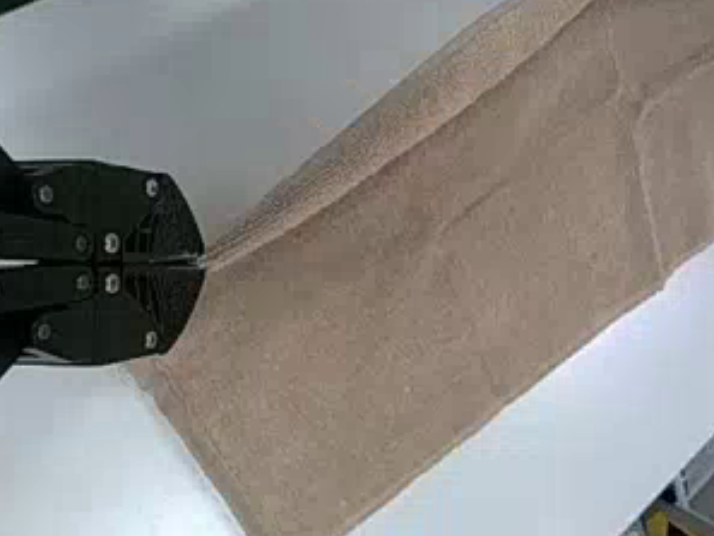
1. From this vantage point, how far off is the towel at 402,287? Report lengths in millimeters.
Somewhere near 343 millimeters.
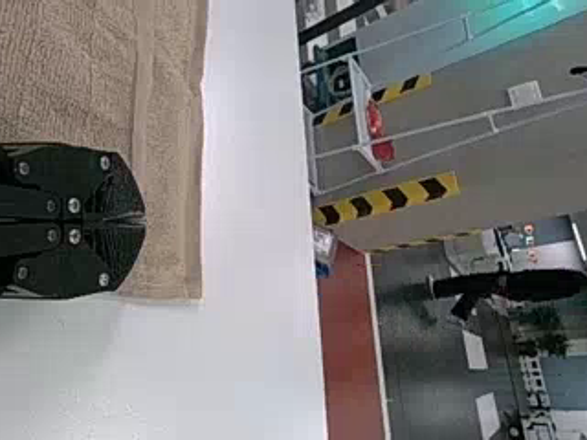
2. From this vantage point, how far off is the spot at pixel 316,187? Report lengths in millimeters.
Somewhere near 2290 millimeters.
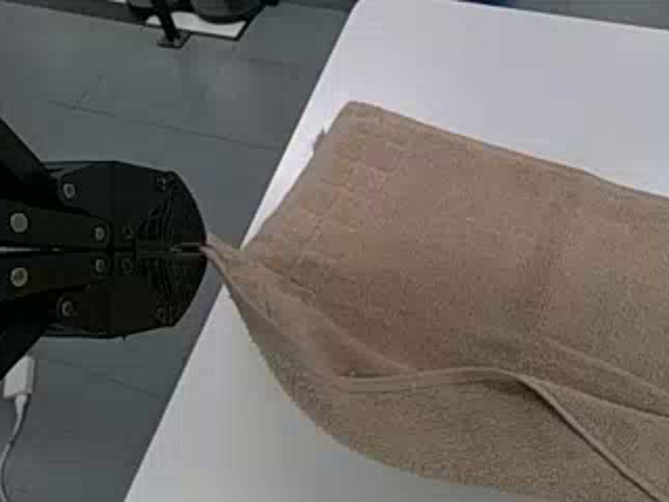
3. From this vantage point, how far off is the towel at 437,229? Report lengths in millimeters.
Somewhere near 350 millimeters.
